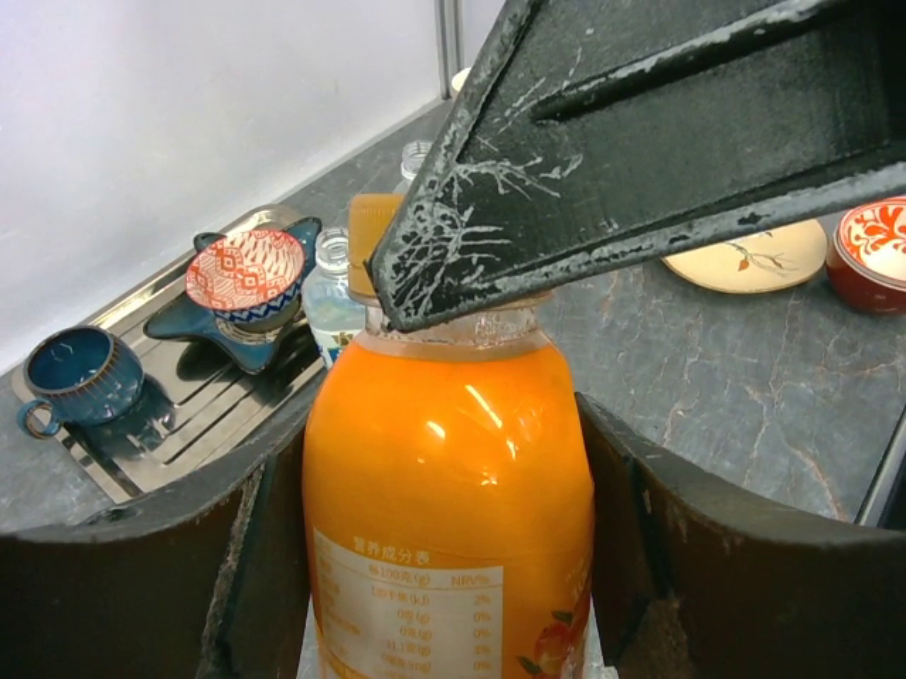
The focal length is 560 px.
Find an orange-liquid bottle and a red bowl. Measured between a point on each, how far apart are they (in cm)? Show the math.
Orange-liquid bottle: at (448, 491), depth ≈ 9.0 cm
Red bowl: at (867, 253), depth ≈ 56.2 cm
Difference in the image plane ≈ 43.3 cm
Depth difference = 56.2 − 9.0 = 47.2 cm
Total distance = √(difference in the image plane² + depth difference²) = √(43.3² + 47.2²) = 64.1 cm
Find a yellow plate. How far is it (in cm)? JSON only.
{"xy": [772, 260], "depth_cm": 59.8}
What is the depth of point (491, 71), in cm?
7.6
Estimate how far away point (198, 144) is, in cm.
63.9
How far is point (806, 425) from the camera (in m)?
0.48
